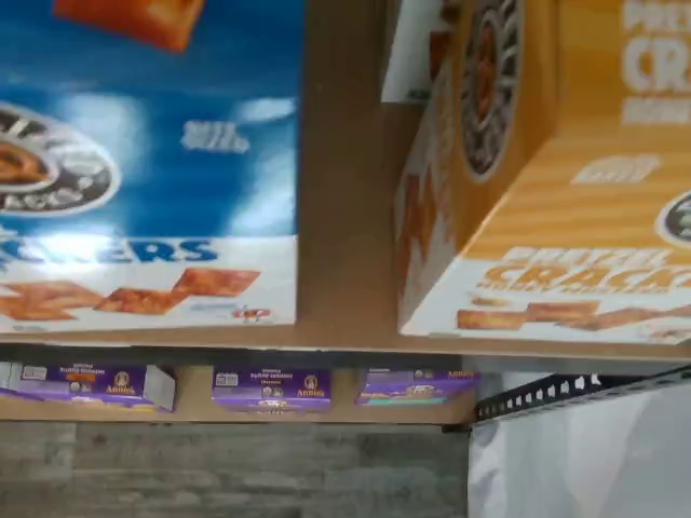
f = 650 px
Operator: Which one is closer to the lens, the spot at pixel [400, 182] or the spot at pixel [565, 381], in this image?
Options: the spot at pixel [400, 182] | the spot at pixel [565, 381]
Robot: the spot at pixel [400, 182]
